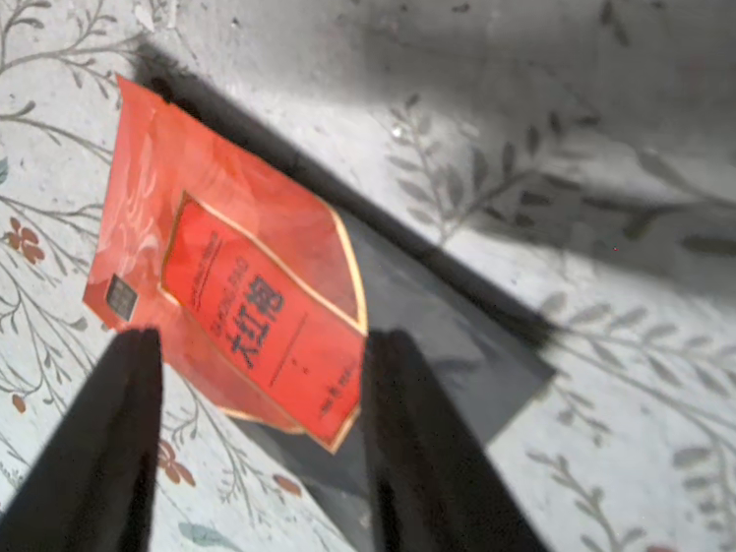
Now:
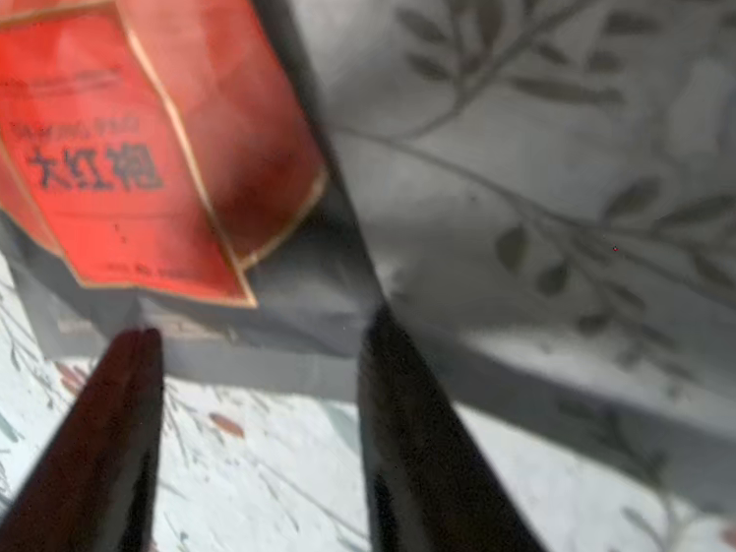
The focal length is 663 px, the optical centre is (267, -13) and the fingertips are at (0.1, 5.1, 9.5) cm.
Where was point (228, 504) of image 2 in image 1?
out of view
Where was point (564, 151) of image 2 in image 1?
[508, 272]
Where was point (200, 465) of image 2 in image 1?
[264, 525]
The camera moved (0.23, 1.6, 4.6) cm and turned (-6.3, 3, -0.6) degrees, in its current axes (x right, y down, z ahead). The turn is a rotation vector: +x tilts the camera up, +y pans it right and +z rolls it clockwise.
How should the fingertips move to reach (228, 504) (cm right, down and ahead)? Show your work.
In image 1: out of view, so can't triangulate
Depth ≈ 14.9 cm
Right of the camera ≈ -0.9 cm
Down from the camera ≈ 10.9 cm
From the fingertips = (right, down, depth) - fingertips = (-0.9, 10.9, 14.9) - (0.1, 5.1, 9.5) = (-1.0, 5.8, 5.4) cm
Between the fingers? no
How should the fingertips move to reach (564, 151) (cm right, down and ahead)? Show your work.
In image 1: (508, 272)
Lens distortion: small
Corrected for the turn = (508, 272) rotated by (6.3, -3, 0.6) degrees = (458, 187)
Shift in x = 458 - 564 = -106 px
Pixels from centre = 458 - 267 = 191 px
Depth = (focal length · move right - pixels from centre · move ahead) / shift = (663 · 0.23 - 191 · 4.6) / (-106) = (152.49 - 878.6) / (-106) = -726.11 / (-106) = 6.9 cm
Right of the camera = (x - centre x) · depth / focal length = (564 - 267) · 6.9 / 663 = 3.1 cm
Down from the camera = (y - centre y) · depth / focal length = (151 - (-13)) · 6.9 / 663 = 1.7 cm
From the fingertips = (right, down, depth) - fingertips = (3.1, 1.7, 6.9) - (0.1, 5.1, 9.5) = (3.0, -3.4, -2.6) cm
Between the fingers? no
